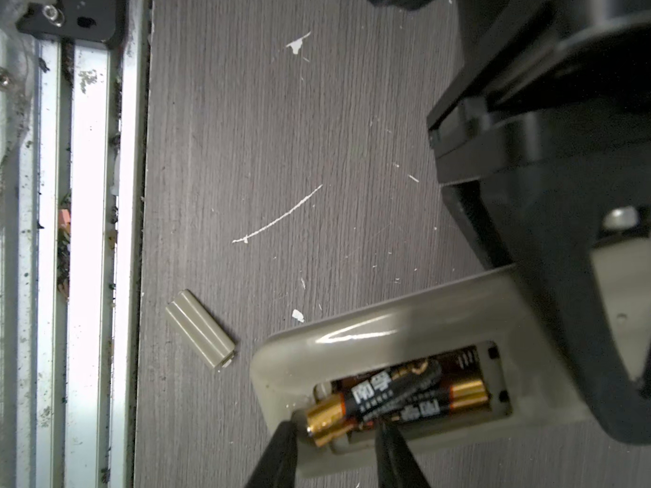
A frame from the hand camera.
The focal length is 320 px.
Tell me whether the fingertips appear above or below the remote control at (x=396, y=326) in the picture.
In the picture, the fingertips are below the remote control at (x=396, y=326).
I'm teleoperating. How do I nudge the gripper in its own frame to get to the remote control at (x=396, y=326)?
The gripper should go 2 centimeters to the right, 3 centimeters up and 1 centimeter forward.
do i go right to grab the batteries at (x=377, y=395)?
yep
